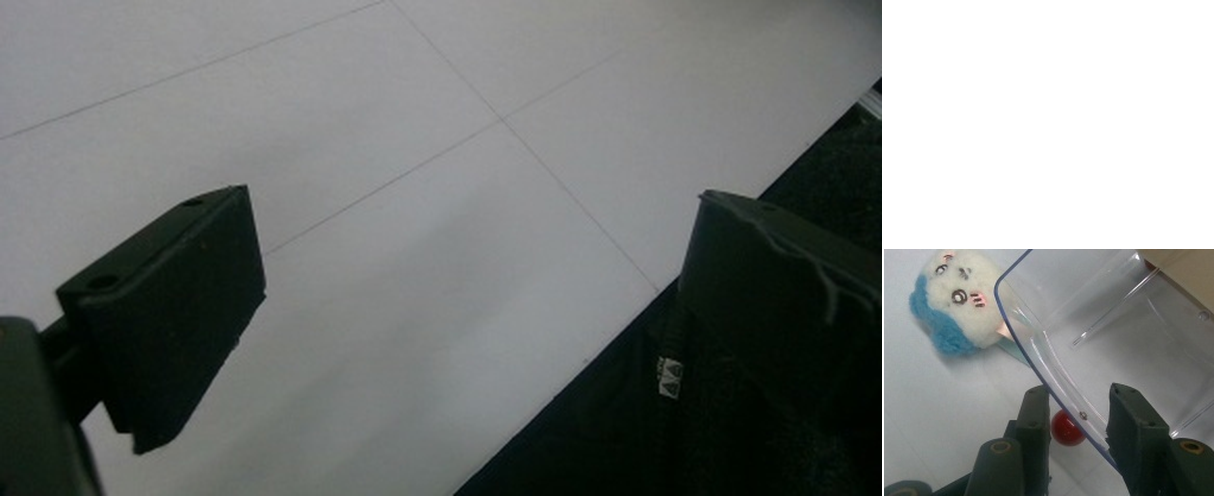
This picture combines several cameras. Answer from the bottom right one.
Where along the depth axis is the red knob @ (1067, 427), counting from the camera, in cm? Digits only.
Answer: 9.2
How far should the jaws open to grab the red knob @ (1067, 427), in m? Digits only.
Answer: 0.014
